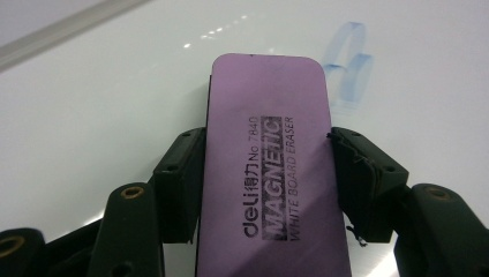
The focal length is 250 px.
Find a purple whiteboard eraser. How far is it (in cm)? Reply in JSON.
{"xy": [272, 233], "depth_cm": 7.8}
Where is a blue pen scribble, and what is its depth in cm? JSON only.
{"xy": [352, 69], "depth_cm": 14.8}
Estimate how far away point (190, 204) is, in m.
0.074
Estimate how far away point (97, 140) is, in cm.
12.9
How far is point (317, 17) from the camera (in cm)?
16.3
